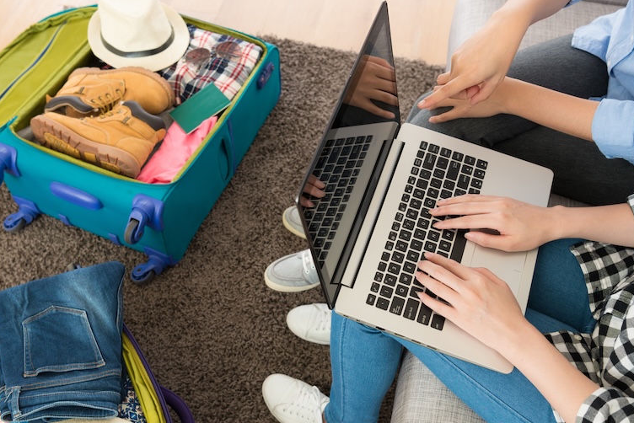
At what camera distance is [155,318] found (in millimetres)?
1389

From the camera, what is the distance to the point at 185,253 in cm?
148

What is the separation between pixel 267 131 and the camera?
5.53 feet

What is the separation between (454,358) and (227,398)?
61 cm

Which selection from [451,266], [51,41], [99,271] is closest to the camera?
[451,266]

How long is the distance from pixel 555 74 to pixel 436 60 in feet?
2.50

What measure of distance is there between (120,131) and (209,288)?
1.35 feet

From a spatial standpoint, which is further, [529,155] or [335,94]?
[335,94]

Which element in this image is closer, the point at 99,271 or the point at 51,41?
the point at 99,271

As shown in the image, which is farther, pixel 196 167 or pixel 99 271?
pixel 196 167

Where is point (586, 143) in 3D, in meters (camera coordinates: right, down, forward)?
(0.46, -0.12, 1.09)

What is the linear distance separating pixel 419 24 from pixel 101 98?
105cm

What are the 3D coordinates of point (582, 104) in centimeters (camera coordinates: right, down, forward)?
(42, -17, 101)

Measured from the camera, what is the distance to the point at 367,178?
39.2 inches

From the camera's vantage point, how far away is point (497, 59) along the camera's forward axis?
100cm

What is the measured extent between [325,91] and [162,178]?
0.62 metres

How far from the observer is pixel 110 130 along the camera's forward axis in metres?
1.31

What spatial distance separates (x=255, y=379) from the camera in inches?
52.5

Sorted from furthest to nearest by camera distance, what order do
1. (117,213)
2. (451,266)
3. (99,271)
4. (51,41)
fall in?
1. (51,41)
2. (117,213)
3. (99,271)
4. (451,266)

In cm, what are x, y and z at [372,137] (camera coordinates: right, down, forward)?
(9, -12, 100)

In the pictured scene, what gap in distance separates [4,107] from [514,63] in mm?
1204

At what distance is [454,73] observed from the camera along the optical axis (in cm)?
102

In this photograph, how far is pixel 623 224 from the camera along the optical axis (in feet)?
3.08
